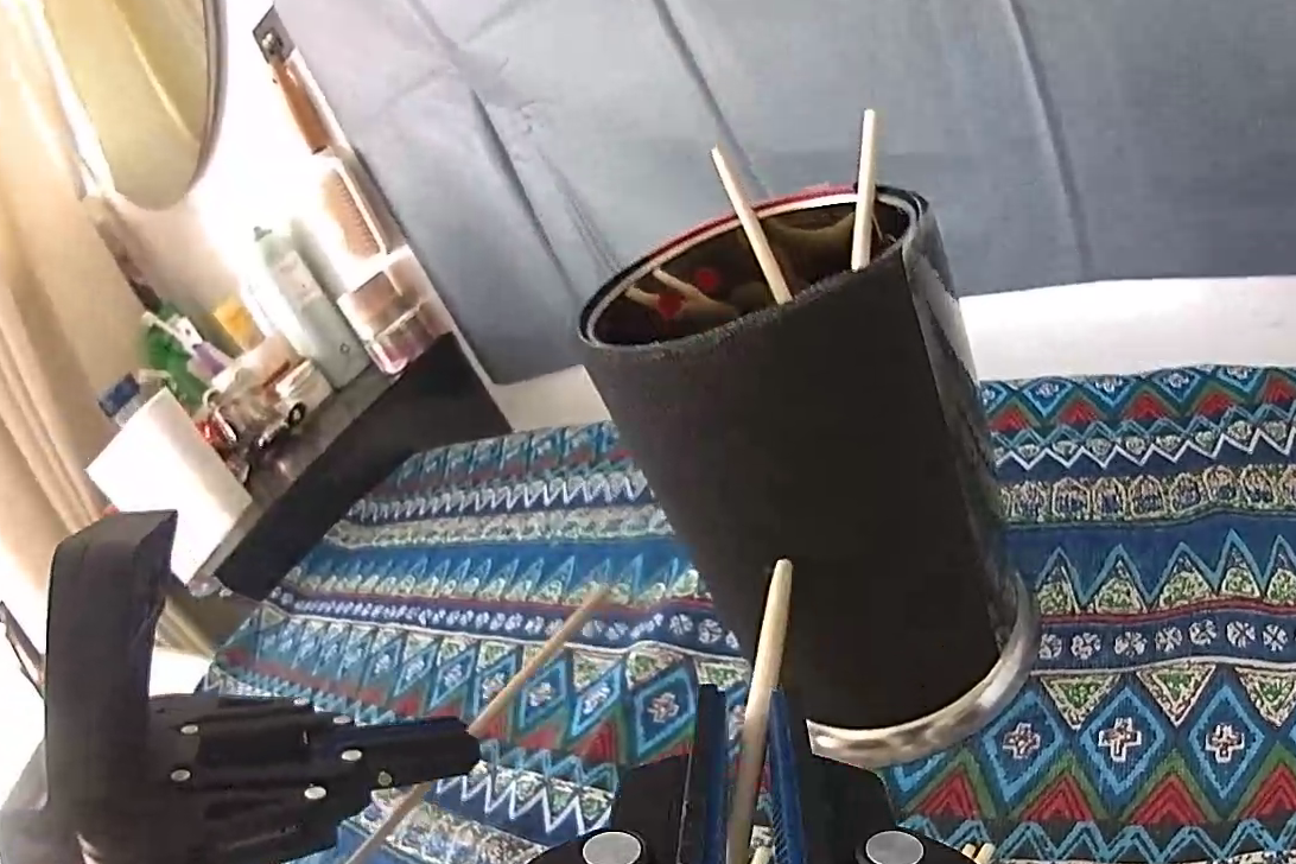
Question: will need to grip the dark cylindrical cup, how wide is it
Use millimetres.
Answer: Maybe 94 mm.

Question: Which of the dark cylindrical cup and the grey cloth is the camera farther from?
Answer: My answer is the grey cloth.

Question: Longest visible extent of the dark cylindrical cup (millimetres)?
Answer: Around 186 mm long.

